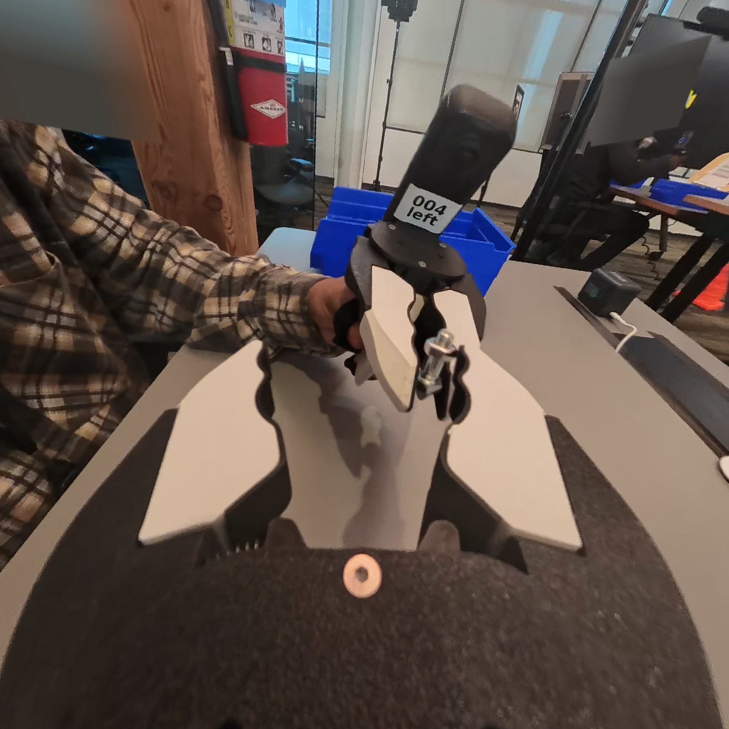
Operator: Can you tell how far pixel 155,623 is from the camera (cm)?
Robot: about 4.3 centimeters
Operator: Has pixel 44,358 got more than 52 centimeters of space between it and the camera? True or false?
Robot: false
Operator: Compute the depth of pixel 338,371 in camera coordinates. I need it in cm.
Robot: about 34.4 centimeters
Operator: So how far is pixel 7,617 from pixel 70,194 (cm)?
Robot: about 32.2 centimeters
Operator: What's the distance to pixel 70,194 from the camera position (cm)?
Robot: about 27.9 centimeters
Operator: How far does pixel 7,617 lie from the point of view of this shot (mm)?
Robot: about 163 millimeters
